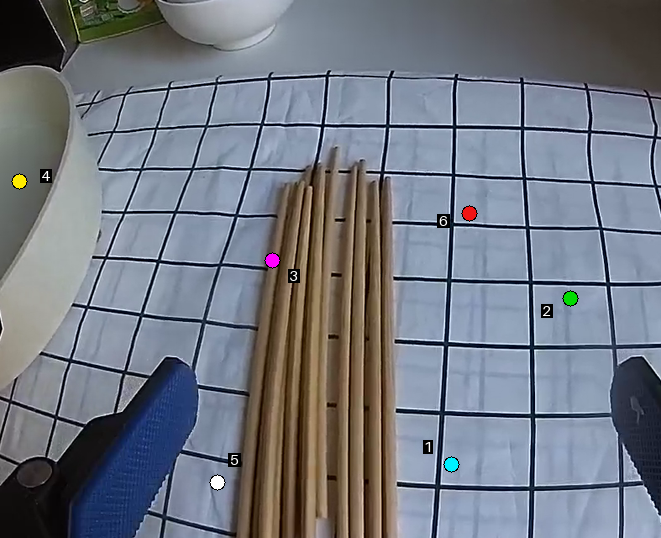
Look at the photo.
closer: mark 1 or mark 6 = Mark 1.
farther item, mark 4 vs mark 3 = Mark 4.
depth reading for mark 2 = 27.1 centimetres.
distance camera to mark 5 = 25.6 centimetres.
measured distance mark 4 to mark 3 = 24.3 centimetres.
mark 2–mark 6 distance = 8.4 centimetres.
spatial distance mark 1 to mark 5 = 12.3 centimetres.
